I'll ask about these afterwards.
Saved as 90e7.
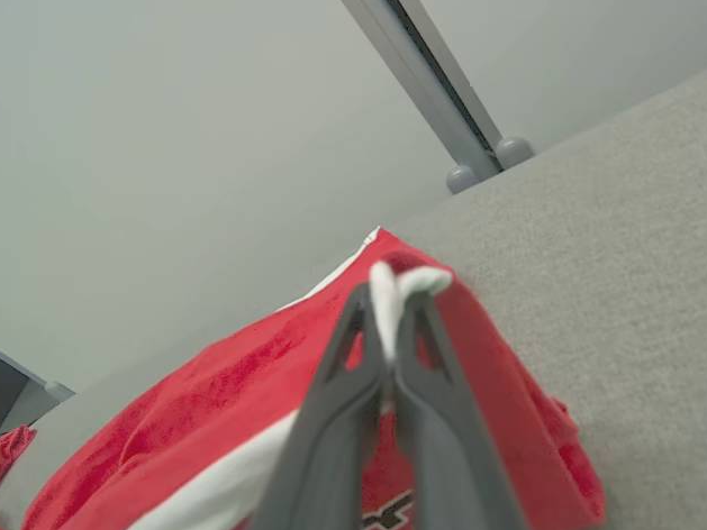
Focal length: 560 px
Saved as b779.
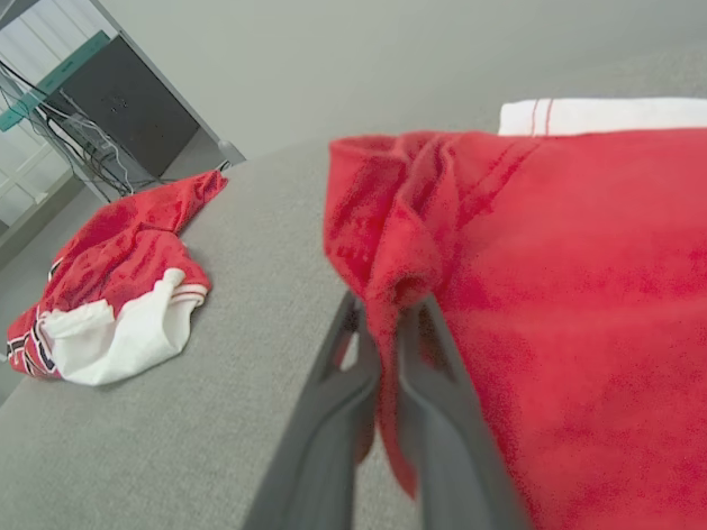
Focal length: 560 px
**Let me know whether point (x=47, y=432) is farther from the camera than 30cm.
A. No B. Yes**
B.

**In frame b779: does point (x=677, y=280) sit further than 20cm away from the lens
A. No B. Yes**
A.

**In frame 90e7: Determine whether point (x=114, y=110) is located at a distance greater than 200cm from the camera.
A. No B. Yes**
A.

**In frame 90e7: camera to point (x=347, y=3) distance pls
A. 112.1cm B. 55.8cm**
B.

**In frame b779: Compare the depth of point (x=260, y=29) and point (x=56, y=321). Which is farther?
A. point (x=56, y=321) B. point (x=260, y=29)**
B.

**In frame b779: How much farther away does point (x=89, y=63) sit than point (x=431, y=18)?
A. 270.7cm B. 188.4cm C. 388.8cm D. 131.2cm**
D.

